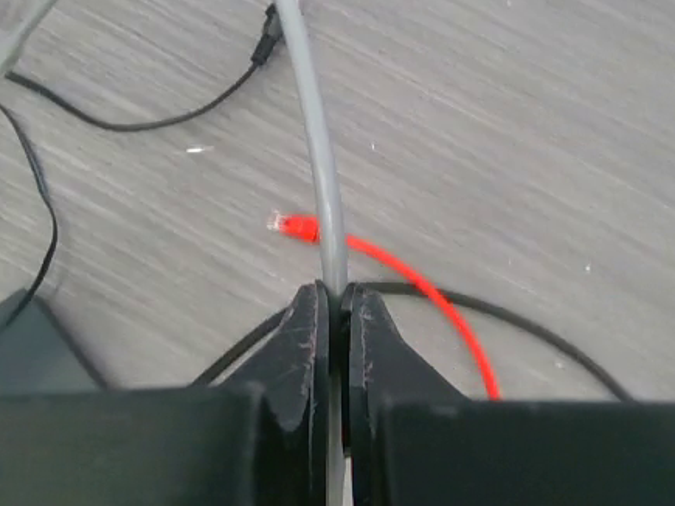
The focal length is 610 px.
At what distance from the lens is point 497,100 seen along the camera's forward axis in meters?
0.400

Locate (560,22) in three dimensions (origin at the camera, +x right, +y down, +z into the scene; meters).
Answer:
(0.160, -0.164, 0.422)

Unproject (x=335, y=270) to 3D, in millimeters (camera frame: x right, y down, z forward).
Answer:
(0, 4, 145)

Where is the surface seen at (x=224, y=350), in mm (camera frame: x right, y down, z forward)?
(-63, 54, 343)

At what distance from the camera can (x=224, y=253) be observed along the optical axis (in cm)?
35.9

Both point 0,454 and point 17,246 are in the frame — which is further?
point 17,246

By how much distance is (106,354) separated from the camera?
33.9 centimetres

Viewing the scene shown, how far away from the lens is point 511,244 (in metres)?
0.371

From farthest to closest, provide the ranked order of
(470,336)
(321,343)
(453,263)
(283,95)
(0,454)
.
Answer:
(283,95), (453,263), (470,336), (321,343), (0,454)

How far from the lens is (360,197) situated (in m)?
0.374

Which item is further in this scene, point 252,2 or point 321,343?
point 252,2

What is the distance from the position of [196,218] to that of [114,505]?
342mm

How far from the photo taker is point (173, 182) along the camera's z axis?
37.0cm

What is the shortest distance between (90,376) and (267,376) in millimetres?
254

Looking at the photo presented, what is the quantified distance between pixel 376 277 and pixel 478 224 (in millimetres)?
73

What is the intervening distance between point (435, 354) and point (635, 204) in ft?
0.546

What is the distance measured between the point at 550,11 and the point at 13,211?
0.379 m

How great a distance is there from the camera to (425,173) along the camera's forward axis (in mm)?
381

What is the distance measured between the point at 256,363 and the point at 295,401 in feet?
0.053

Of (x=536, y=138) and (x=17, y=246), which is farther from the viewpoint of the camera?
(x=536, y=138)

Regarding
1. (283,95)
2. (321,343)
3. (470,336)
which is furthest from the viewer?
(283,95)

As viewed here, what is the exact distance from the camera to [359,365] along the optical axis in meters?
0.093

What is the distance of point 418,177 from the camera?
380 mm
